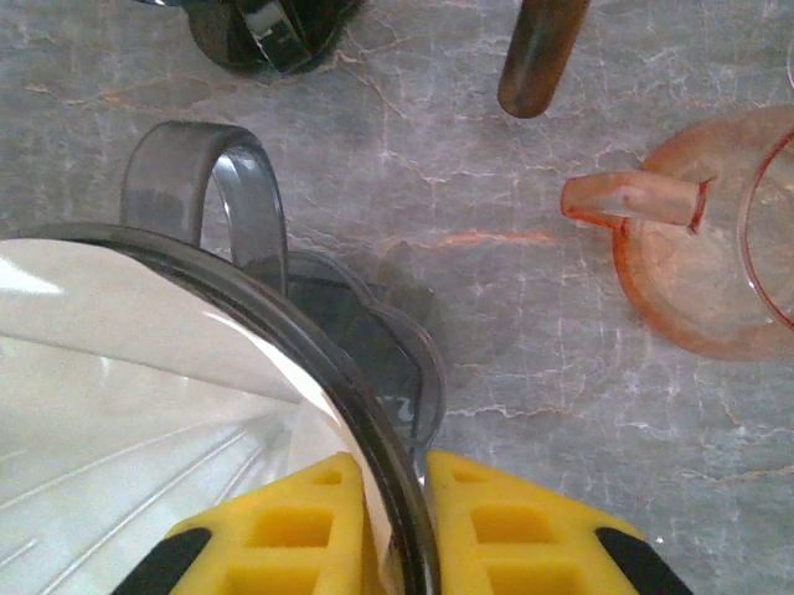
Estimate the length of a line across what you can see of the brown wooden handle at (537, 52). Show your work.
Physical size ≈ 2.1 cm
Edge pixels: (510, 42), (566, 64)
Apparent size = √((566 − 510)² + (64 − 42)²) = 60 px
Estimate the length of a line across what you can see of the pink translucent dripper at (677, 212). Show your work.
Physical size ≈ 9.4 cm
Edge pixels: (677, 133), (677, 345)
Apparent size = 345 − 133 = 212 px
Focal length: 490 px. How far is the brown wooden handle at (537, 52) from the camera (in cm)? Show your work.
Distance from the camera = focal length × physical size / apparent size = 490 × 2.1 / 60 = 17.1 cm
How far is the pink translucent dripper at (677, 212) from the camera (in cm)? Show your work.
Distance from the camera = focal length × physical size / apparent size = 490 × 9.4 / 212 = 21.7 cm
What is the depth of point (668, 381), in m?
0.22
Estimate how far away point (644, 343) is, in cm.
22.4
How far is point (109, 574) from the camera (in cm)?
10.2
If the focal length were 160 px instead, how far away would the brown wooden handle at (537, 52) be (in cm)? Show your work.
Distance from the camera = focal length × physical size / apparent size = 160 × 2.1 / 60 = 5.6 cm
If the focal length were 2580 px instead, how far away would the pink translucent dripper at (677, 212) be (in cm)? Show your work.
Distance from the camera = focal length × physical size / apparent size = 2580 × 9.4 / 212 = 114.4 cm
